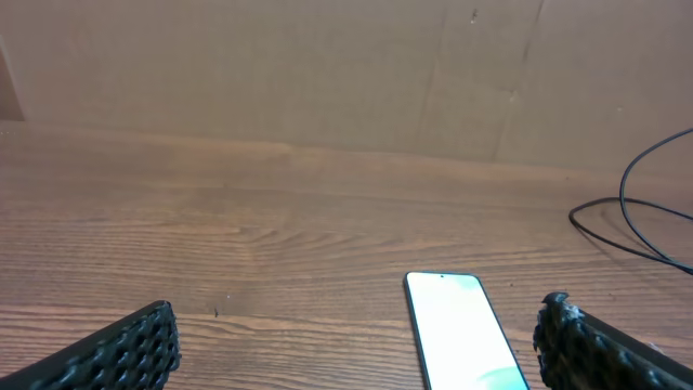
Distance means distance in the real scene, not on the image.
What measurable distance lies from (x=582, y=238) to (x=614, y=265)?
0.052m

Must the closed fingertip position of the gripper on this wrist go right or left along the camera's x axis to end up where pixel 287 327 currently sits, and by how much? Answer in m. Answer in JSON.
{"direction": "left", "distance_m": 0.049}

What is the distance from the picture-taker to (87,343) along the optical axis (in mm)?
66

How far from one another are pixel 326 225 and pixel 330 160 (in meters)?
0.181

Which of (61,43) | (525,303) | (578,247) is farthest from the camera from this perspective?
(61,43)

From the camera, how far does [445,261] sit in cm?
38.3

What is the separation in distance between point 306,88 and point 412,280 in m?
0.376

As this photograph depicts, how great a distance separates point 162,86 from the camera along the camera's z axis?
0.573 metres

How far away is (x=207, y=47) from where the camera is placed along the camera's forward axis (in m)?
0.547

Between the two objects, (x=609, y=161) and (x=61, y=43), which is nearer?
(x=61, y=43)

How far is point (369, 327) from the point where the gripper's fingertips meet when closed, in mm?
218

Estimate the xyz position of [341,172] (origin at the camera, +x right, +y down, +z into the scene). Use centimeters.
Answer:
(-1.0, -3.6, 54.4)

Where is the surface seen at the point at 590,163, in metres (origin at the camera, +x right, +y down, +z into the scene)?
(0.459, -0.062, 0.659)

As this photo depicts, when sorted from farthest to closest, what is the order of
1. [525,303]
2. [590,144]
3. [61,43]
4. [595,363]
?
[590,144]
[61,43]
[525,303]
[595,363]

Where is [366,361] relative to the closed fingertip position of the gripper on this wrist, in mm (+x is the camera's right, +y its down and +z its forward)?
(15, 94, 175)

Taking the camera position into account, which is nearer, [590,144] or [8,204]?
[8,204]

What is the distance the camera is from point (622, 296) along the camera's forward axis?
363 mm

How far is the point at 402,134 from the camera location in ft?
2.046

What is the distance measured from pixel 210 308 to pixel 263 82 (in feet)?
1.294

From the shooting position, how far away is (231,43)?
54.7cm

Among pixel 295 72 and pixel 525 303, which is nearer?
pixel 525 303

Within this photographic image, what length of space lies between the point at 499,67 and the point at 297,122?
0.349m

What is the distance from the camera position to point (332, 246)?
38.7 cm

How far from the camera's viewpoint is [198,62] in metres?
0.558

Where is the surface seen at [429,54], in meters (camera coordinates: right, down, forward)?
(0.130, -0.226, 0.562)

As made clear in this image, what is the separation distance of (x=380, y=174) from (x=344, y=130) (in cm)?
12.0

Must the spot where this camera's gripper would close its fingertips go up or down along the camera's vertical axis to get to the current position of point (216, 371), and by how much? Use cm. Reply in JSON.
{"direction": "down", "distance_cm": 9.3}
